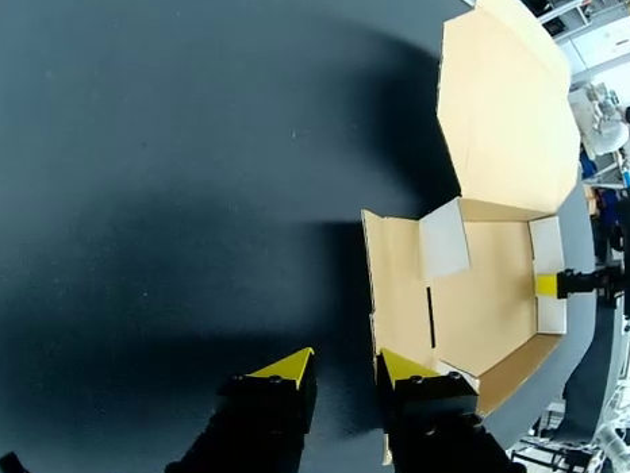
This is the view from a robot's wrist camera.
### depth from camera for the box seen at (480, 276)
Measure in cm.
20.7 cm

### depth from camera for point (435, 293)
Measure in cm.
18.3 cm

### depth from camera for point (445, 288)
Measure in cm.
18.8 cm

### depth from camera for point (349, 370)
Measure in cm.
15.2 cm

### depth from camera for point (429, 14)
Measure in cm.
25.9 cm

